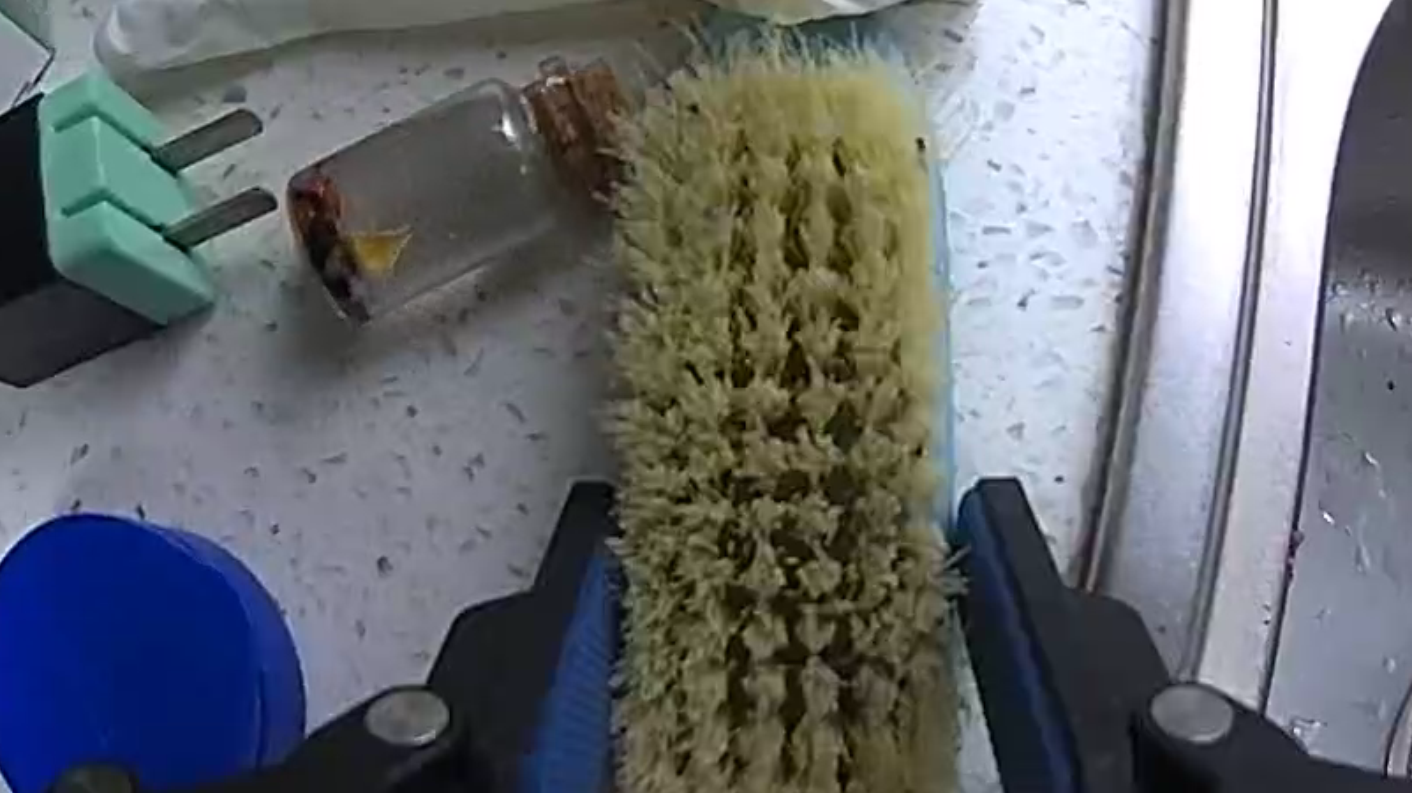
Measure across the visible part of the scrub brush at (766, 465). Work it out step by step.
Actual size ≈ 2.9 cm
Edge pixels: (619, 468), (943, 463)
Apparent size = √((943 - 619)² + (468 - 463)²) = 324 px
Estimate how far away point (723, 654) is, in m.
0.089
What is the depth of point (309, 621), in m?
0.109
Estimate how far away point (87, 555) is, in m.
0.097
